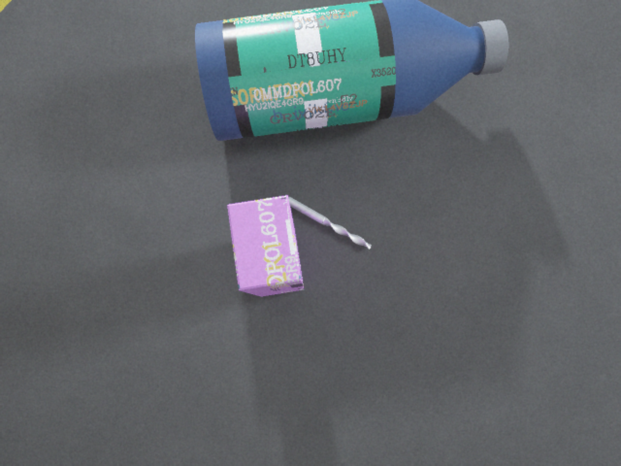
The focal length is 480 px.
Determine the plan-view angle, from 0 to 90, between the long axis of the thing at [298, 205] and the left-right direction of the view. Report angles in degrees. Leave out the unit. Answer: 30
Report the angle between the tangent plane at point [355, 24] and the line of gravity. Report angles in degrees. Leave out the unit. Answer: 80
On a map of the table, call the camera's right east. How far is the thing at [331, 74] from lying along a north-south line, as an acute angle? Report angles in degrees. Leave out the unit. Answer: 82
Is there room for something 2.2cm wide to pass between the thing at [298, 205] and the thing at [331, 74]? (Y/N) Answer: Y
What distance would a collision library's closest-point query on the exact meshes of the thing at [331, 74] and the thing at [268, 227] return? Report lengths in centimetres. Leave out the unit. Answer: 5.5
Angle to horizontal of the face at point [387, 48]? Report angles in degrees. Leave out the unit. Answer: 17
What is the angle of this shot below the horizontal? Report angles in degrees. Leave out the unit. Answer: 81
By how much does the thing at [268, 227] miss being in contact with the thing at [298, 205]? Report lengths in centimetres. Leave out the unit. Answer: 1.2
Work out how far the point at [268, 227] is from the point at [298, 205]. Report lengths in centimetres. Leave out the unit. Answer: 9.7
